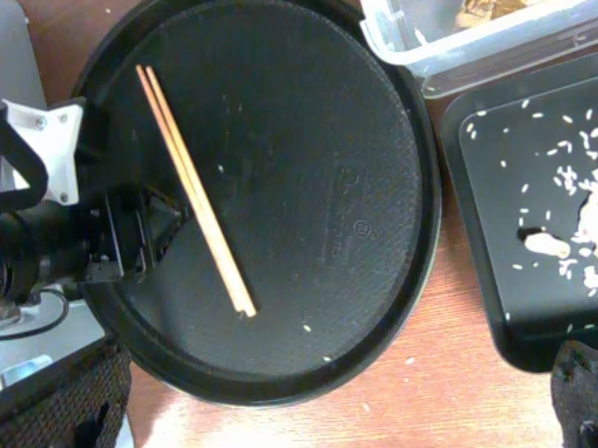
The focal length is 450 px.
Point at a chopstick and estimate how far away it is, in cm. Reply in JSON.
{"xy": [219, 248], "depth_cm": 39.4}
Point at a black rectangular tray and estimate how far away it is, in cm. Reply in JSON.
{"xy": [536, 303], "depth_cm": 31.7}
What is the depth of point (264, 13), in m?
0.367
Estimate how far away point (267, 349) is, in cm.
38.7
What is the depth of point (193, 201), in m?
0.400
